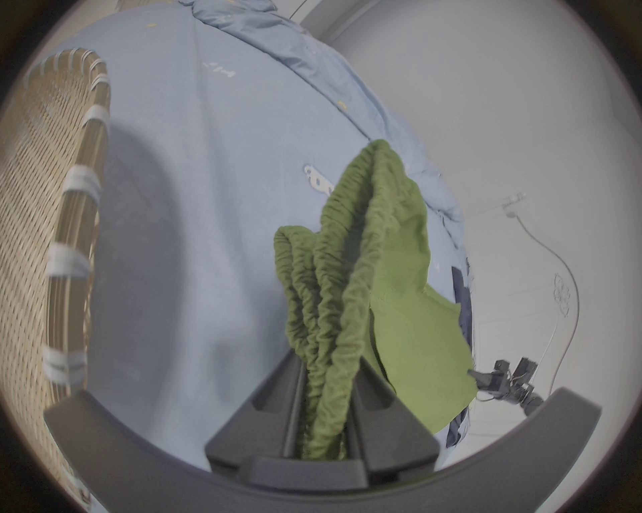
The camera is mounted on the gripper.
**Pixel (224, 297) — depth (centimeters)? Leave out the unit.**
10

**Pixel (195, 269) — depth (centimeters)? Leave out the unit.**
10

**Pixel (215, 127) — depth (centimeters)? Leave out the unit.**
12

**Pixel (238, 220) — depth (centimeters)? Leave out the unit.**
12

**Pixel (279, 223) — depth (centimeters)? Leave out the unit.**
15

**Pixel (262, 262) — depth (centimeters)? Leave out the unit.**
13

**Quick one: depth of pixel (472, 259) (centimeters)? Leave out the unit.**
90

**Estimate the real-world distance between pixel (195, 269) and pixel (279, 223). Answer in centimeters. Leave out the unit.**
8

